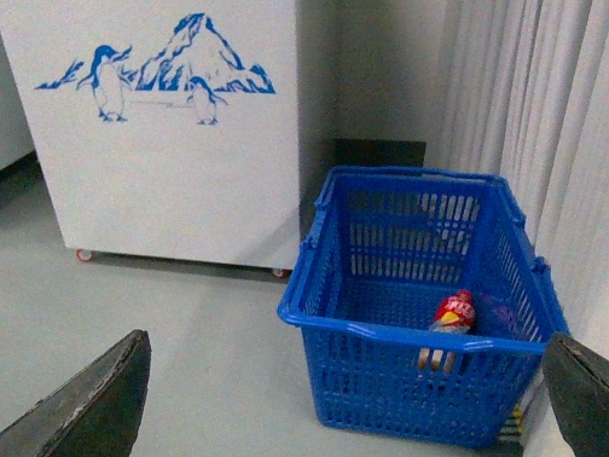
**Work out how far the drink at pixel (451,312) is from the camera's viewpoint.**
31.1 inches

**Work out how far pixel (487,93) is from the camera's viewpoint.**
35.4 inches

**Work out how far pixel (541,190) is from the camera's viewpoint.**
26.4 inches

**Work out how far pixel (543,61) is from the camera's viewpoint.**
24.5 inches

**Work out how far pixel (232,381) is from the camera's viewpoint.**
30.4 inches

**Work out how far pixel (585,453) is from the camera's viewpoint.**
3.4 inches

